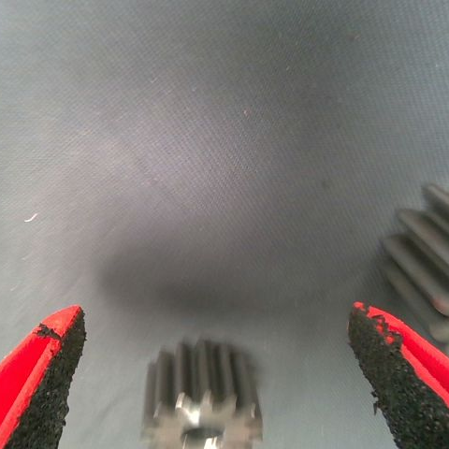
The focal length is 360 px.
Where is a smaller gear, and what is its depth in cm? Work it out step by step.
Location: (201, 398)
Endpoints: (145, 394), (258, 394)
Span in pixels = 258 - 145 = 113 px
Actual span: about 3.8 cm
Depth = focal length * actual span / span in pixels = 360 * 3.8 / 113 = 12.1 cm
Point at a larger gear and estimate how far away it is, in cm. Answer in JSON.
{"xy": [443, 271], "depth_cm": 9.3}
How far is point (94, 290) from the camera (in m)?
0.115
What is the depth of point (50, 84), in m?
0.085
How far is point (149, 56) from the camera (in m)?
0.083
